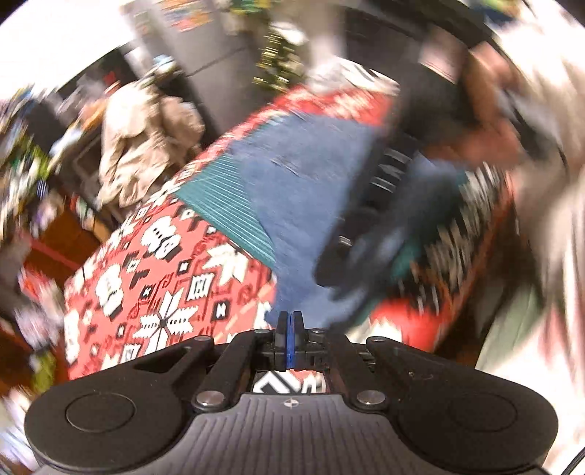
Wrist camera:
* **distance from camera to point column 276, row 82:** 1.4 meters.
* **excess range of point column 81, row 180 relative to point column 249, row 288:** 1.1 meters.
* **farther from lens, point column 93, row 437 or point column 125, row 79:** Point column 125, row 79.
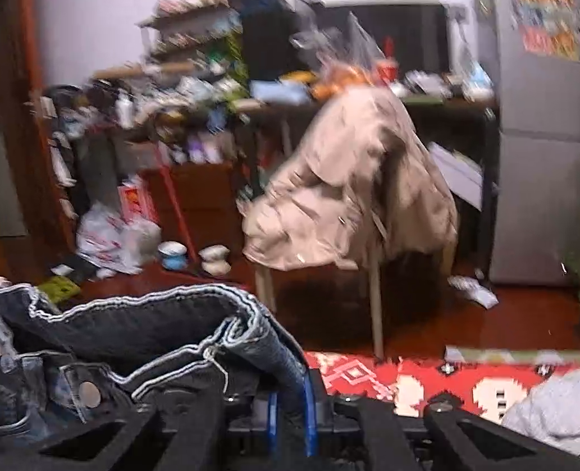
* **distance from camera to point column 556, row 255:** 1.3 meters.
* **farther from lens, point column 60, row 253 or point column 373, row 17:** Point column 60, row 253.
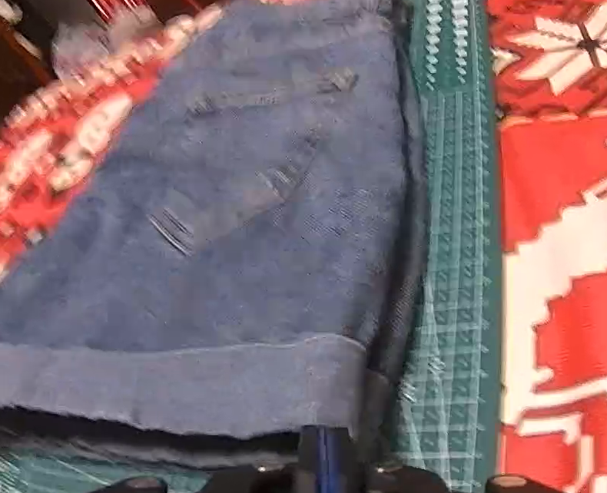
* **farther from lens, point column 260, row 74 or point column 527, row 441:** Point column 260, row 74.
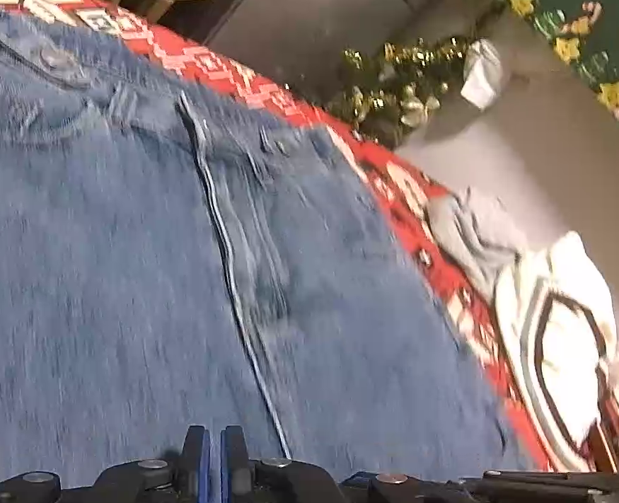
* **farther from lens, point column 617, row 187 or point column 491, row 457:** Point column 617, row 187.
